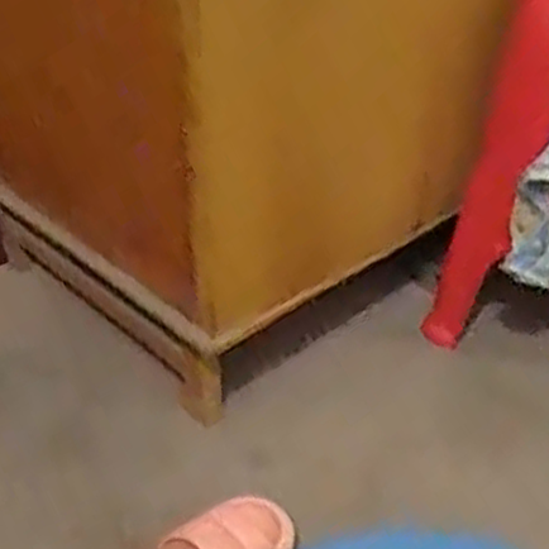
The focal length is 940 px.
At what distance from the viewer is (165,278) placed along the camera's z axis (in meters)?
1.110

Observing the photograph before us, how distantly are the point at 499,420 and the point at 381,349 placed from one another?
0.595 ft

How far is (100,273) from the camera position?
41.85 inches

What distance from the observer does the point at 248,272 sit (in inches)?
45.29

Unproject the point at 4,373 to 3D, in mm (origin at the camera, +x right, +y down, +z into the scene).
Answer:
(-333, 122, 1130)

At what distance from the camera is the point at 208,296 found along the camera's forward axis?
1.133 m

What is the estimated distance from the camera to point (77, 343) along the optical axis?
1.130 metres

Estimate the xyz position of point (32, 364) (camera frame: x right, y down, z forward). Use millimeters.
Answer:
(-299, 111, 1132)

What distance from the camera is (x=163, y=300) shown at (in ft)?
3.676

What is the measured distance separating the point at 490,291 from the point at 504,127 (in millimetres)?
213

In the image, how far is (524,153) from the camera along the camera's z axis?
1.292m

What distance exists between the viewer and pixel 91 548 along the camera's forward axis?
105.2cm

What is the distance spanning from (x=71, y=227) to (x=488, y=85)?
58.2 centimetres

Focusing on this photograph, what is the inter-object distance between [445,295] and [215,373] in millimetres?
343

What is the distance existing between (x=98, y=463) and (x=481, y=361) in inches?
21.03

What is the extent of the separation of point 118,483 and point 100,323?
0.211m

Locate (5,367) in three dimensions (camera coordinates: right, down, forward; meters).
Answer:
(-0.332, 0.115, 1.130)

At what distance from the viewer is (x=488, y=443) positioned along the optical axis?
123.2cm
